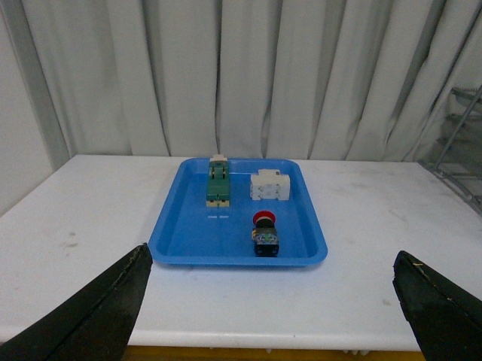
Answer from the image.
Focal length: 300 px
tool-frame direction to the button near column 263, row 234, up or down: Down.
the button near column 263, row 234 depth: 458 mm.
